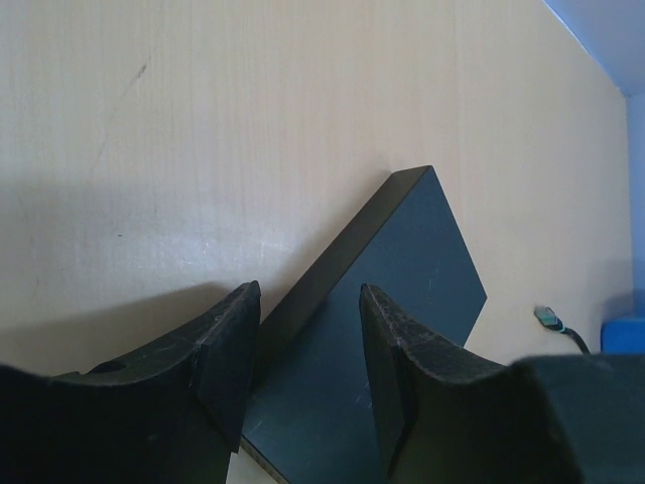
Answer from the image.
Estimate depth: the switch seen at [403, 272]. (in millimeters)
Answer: 190 mm.
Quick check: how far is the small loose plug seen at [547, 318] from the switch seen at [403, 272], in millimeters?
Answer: 253 mm.
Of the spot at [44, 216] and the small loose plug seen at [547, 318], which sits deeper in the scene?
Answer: The small loose plug seen at [547, 318].
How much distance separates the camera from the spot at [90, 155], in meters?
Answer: 0.121 m.
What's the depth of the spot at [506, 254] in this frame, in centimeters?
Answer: 32.4 cm.
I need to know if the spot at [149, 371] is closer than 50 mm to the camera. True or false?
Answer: False.
